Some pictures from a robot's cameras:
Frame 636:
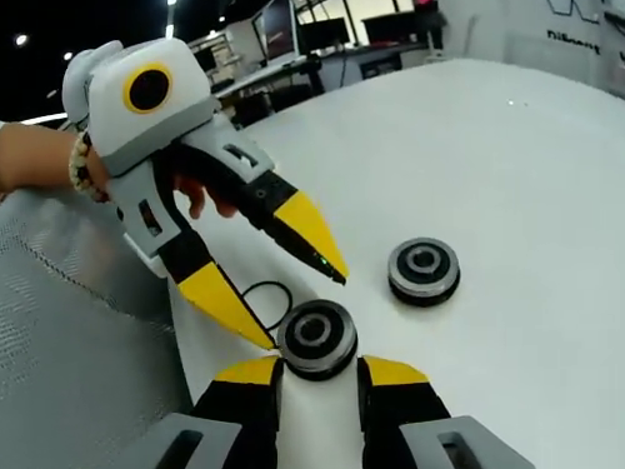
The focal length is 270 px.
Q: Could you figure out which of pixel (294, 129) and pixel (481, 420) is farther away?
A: pixel (294, 129)
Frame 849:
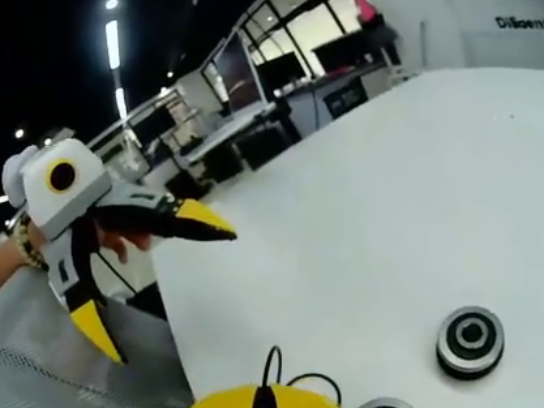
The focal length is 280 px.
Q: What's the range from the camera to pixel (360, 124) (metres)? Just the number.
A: 0.593
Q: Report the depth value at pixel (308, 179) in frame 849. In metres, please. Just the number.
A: 0.452
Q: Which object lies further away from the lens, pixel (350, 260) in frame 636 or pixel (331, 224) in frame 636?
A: pixel (331, 224) in frame 636
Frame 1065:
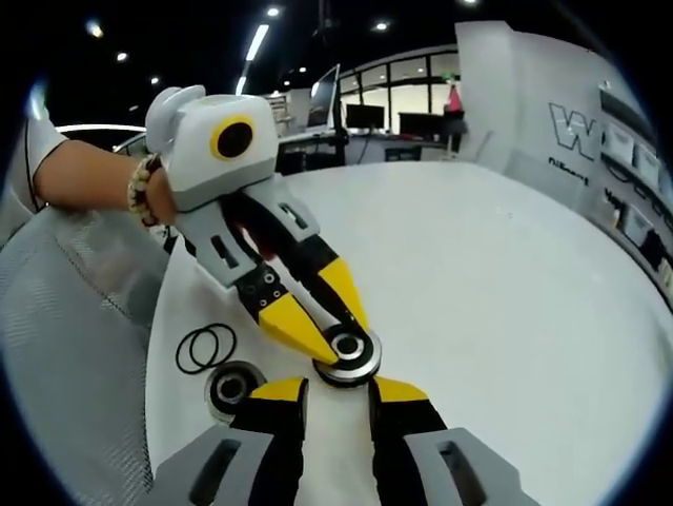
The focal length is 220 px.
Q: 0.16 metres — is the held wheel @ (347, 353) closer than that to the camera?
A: yes
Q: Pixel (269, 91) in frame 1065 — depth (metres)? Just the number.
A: 3.600
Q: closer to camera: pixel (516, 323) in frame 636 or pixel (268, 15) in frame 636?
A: pixel (516, 323) in frame 636
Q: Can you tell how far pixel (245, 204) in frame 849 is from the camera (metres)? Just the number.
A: 0.491
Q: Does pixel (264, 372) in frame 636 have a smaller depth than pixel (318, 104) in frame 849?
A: yes
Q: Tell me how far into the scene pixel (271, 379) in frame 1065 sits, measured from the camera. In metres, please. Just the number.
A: 0.128
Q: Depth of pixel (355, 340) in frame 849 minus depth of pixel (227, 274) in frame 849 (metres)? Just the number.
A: -0.152
